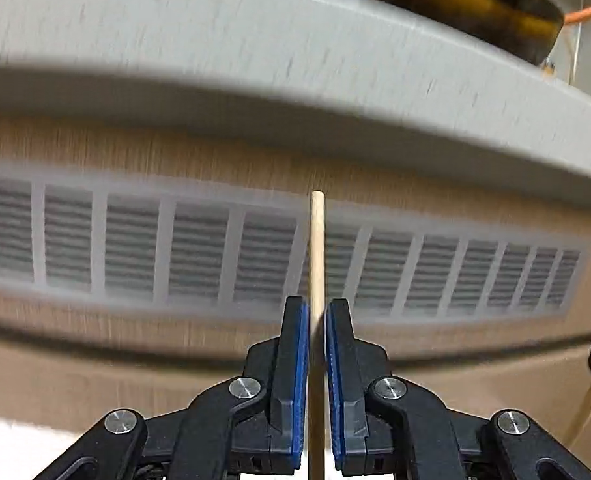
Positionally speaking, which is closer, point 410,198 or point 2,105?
point 2,105

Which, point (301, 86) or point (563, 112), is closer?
point (301, 86)

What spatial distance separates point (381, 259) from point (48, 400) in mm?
257

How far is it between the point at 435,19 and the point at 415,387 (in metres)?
0.448

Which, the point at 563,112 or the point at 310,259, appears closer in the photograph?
the point at 310,259

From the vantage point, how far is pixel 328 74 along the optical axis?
0.570 feet

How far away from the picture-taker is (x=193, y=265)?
21.9cm

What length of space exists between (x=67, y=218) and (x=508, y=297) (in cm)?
31.2

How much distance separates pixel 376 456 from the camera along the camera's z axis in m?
0.070

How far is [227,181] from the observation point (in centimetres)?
20.7

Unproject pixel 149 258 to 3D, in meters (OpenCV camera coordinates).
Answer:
(-0.081, 0.011, 0.212)

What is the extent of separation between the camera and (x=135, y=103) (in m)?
0.183

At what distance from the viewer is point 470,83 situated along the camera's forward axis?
0.621 ft

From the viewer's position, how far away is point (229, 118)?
197 millimetres

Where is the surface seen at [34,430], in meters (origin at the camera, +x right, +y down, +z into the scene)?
(-0.202, 0.153, 0.237)

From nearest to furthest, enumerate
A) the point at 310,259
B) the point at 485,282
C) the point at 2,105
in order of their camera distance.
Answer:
the point at 310,259
the point at 2,105
the point at 485,282

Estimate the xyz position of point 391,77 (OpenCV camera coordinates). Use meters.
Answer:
(0.047, -0.079, 0.180)

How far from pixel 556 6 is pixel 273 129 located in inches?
17.71

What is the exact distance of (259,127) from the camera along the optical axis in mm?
202

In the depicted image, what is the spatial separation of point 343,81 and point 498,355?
287mm

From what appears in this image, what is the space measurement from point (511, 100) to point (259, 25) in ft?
0.487

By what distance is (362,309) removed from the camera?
25.4cm

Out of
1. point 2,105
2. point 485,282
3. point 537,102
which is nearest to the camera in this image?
point 2,105
